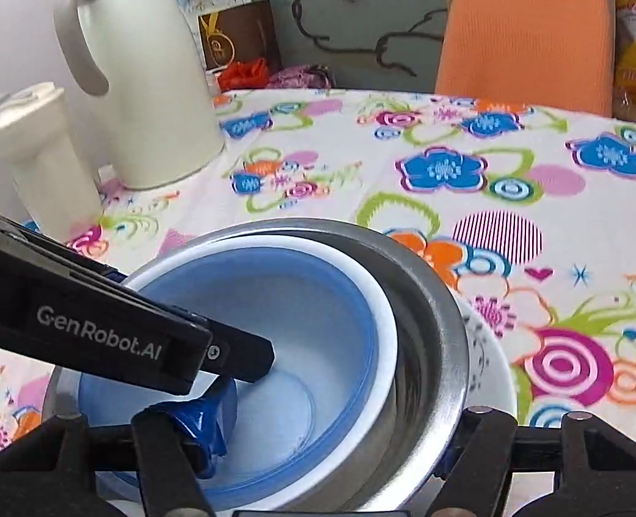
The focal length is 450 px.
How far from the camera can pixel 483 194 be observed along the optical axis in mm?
341

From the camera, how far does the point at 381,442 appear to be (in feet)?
0.340

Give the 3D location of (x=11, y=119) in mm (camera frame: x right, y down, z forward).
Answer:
(-267, -124, 320)

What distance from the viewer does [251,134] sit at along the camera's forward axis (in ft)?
1.709

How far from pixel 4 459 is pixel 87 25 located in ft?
1.358

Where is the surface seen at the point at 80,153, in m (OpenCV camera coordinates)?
(-0.232, -0.105, 0.396)

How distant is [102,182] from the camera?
50.7cm

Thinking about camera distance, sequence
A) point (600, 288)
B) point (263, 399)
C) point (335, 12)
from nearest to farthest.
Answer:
1. point (263, 399)
2. point (600, 288)
3. point (335, 12)

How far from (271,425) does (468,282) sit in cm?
16.8

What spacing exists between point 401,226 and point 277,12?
64.08 inches

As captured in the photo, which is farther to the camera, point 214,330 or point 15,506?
point 214,330

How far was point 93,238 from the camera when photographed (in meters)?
0.400

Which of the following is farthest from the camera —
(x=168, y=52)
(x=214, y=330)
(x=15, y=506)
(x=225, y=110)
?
(x=225, y=110)

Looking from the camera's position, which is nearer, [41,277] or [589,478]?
[589,478]

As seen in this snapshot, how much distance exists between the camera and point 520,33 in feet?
2.516

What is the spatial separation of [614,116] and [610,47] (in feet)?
1.003

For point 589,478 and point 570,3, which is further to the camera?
point 570,3

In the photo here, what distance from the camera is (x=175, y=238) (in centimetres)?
37.0

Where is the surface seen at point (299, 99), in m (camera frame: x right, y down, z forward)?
(-0.025, -0.218, 0.602)

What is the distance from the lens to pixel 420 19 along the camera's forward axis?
1.371 metres

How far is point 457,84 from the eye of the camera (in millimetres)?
888

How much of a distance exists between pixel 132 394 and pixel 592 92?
884mm

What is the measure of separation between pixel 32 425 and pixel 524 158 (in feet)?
1.431
